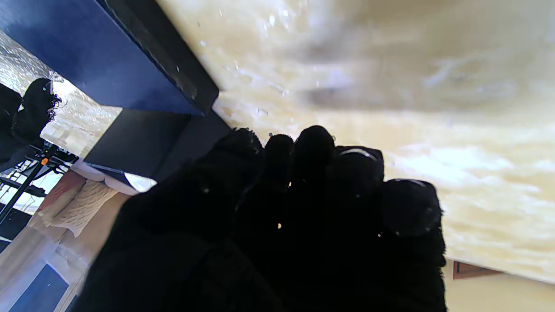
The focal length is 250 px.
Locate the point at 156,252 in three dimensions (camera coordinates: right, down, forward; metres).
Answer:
(-0.028, 0.022, 0.057)

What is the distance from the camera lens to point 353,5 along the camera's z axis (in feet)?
0.33

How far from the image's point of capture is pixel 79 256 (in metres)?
0.70

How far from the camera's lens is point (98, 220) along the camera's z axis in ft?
2.52

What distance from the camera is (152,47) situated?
0.450 ft

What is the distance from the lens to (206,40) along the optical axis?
5.80 inches

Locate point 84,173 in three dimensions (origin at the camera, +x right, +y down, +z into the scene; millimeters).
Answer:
(-751, 67, 963)

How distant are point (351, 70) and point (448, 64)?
0.04 meters

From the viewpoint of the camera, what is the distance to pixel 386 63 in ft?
0.39

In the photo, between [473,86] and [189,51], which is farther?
[189,51]

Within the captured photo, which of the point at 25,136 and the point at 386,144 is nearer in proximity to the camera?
the point at 386,144

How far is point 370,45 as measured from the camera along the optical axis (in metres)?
0.11

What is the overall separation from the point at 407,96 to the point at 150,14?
144 millimetres

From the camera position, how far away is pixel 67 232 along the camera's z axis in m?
0.79

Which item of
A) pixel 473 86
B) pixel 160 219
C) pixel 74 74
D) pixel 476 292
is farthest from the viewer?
pixel 476 292

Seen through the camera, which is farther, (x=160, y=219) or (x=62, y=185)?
(x=62, y=185)

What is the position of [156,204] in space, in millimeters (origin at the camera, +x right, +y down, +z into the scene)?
(-33, 13, 67)

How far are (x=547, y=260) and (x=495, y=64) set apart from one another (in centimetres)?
28.7

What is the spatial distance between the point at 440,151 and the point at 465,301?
1.082ft

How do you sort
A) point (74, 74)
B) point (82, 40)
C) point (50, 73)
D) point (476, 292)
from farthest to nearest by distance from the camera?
point (476, 292) → point (50, 73) → point (74, 74) → point (82, 40)

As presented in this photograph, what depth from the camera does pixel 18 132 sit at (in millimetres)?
218

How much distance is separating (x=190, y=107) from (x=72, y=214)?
960 mm

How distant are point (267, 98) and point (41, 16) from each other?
0.455 feet
